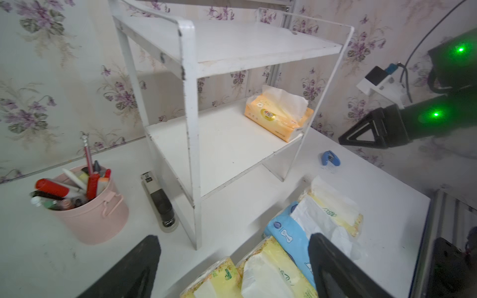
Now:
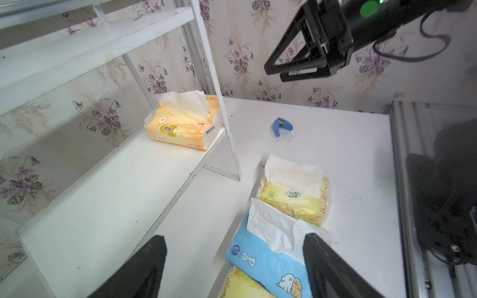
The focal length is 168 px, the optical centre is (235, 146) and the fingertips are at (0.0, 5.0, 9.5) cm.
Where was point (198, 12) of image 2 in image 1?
[343, 50]
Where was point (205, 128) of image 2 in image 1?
[296, 126]
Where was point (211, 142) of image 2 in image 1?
[292, 138]
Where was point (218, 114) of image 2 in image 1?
[307, 122]
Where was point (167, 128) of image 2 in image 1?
[267, 112]
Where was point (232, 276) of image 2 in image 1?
[269, 241]
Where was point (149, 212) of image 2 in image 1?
[241, 162]
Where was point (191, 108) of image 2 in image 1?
[288, 107]
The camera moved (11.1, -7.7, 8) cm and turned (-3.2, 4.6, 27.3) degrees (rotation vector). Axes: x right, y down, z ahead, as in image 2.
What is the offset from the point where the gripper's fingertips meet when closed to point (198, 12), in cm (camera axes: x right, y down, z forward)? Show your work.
Same point in image 1: (343, 50)
Lens distortion: small
Corrected for the turn = (343, 50) rotated by (3.2, -4.6, -27.3) degrees = (272, 5)
Parallax in x = 272 - 198 = 74 px
Pixels from centre = 272 - 235 = 37 px
Depth = (focal length · move right - pixels from centre · move ahead) / parallax = (168 · 11.1 - 37 · 8) / 74 = (1864.8 - 296) / 74 = 1568.8 / 74 = 21.2 cm
Right of the camera ≈ -4.7 cm
Down from the camera ≈ -16.0 cm
From the fingertips = (right, down, depth) - fingertips = (-4.7, -16.0, 21.2) - (0.0, 5.0, 9.5) = (-4.7, -21.0, 11.7) cm
Between the fingers? no
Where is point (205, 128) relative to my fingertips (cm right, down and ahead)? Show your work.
Same point in image 1: (296, 126)
Lens distortion: small
Corrected for the turn = (296, 126) rotated by (3.2, -4.6, -27.3) degrees = (264, 95)
Parallax in x = 264 - 205 = 59 px
Pixels from centre = 264 - 235 = 29 px
Depth = (focal length · move right - pixels from centre · move ahead) / parallax = (168 · 11.1 - 29 · 8) / 59 = (1864.8 - 232) / 59 = 1632.8 / 59 = 27.7 cm
Right of the camera = (x - centre x) · depth / focal length = (205 - 235) · 27.7 / 168 = -4.9 cm
Down from the camera = (y - centre y) · depth / focal length = (128 - 146) · 27.7 / 168 = -3.0 cm
From the fingertips = (right, down, depth) - fingertips = (-4.9, -3.0, 27.7) - (0.0, 5.0, 9.5) = (-4.9, -8.0, 18.2) cm
Between the fingers? no
